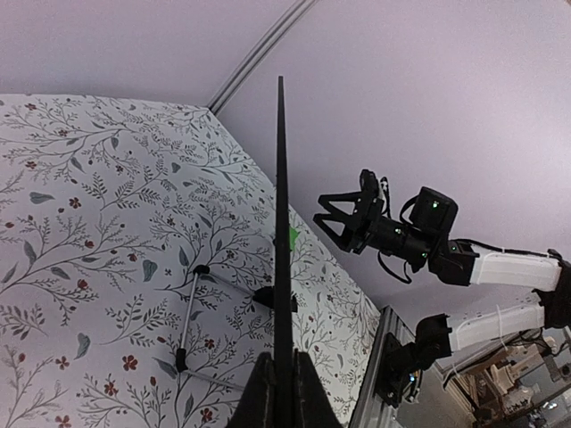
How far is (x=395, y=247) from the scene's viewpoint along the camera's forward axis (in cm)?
46.7

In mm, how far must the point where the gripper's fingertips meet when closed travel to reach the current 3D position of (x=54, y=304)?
258

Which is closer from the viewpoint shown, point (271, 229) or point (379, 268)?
point (271, 229)

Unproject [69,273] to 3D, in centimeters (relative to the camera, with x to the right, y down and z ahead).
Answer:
(-22.1, 6.6, 25.7)

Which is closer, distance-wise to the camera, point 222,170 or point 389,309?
point 222,170

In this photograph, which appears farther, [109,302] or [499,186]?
[499,186]

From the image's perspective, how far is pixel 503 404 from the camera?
1034mm

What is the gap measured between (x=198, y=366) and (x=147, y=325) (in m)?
0.072

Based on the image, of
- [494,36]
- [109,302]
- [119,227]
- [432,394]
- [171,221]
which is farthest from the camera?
[432,394]

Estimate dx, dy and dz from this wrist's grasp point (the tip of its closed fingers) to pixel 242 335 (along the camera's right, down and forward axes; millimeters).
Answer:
(-53, 113, 279)

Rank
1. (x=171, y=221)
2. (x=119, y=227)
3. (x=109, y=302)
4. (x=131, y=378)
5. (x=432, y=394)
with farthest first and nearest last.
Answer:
1. (x=432, y=394)
2. (x=171, y=221)
3. (x=119, y=227)
4. (x=109, y=302)
5. (x=131, y=378)

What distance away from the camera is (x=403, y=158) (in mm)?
662

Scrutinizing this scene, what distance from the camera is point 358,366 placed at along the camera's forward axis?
1.615 feet

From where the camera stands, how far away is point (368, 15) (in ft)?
2.045

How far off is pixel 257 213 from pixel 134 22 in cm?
43.3

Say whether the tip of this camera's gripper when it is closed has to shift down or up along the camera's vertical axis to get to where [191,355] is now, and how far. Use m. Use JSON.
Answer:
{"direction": "down", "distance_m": 0.110}

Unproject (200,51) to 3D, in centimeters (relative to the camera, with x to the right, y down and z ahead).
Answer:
(-18.5, -35.5, 60.2)

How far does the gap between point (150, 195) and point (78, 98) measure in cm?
23.6

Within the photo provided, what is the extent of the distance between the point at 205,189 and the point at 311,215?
328 mm

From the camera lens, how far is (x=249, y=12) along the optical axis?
1.948ft

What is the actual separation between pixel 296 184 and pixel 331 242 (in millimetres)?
173

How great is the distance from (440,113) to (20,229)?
77.4cm

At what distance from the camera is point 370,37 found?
2.080ft

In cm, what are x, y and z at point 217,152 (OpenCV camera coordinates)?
(-14.4, -12.5, 65.0)

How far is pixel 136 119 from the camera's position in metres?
0.511

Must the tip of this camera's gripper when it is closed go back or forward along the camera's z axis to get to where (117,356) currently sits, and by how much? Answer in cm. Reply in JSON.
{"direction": "forward", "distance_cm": 14.8}

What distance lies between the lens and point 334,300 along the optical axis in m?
0.585
